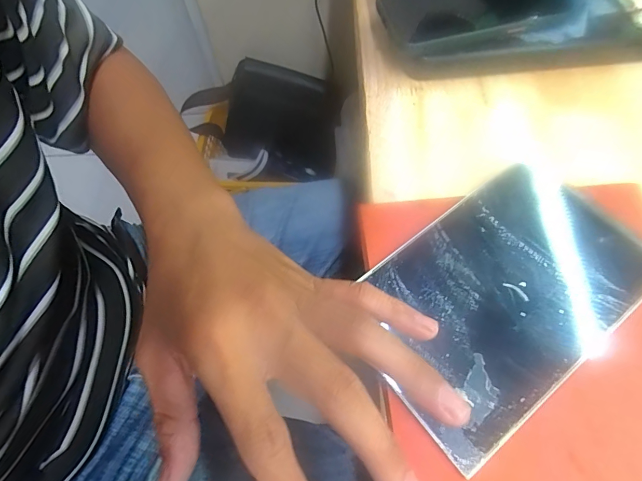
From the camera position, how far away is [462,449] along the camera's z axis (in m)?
0.200

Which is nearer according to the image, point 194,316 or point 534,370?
point 194,316

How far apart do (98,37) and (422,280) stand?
0.295 meters

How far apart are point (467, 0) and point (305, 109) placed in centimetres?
49.3

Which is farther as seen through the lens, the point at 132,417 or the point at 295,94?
the point at 295,94

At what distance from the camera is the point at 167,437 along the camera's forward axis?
0.174 meters

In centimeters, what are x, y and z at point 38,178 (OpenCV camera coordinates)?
(-17.8, -3.9, 25.3)

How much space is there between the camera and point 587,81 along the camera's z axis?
12.16 inches

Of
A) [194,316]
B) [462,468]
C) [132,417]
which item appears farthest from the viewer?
[132,417]

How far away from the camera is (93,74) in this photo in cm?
29.4

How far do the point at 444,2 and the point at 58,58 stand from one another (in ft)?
1.298

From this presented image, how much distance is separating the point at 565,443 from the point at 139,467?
1.046ft

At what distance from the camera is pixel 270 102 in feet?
2.927

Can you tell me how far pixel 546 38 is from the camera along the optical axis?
0.301 m

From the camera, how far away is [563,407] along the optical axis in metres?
0.206

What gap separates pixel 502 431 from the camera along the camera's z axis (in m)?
0.201

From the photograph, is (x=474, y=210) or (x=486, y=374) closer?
(x=486, y=374)

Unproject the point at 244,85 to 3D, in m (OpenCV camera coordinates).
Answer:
(-0.172, -0.349, 0.887)

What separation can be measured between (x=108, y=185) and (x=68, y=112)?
0.201m

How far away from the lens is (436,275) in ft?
0.788

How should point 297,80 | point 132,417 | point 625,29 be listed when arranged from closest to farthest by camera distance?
point 625,29 → point 132,417 → point 297,80

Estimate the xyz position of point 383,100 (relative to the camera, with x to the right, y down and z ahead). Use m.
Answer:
(0.050, -0.112, 0.314)

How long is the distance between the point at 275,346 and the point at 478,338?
0.126 m
